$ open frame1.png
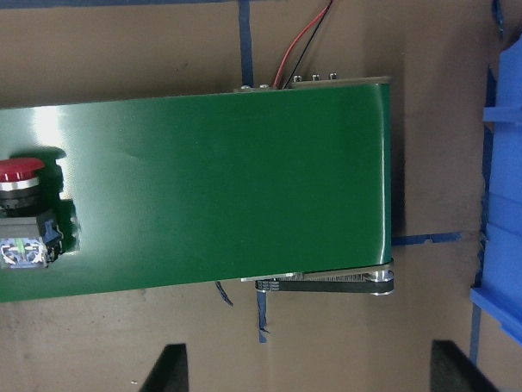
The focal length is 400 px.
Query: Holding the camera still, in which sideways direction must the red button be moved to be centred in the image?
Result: right
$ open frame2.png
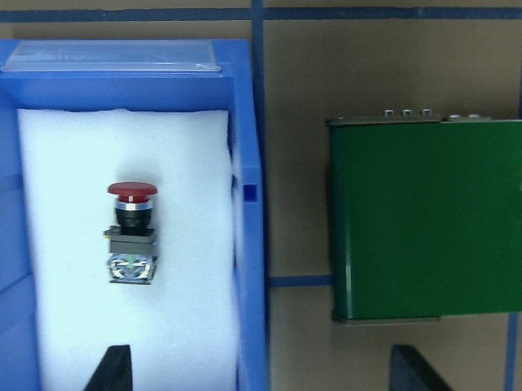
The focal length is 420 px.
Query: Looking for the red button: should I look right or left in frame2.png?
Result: left
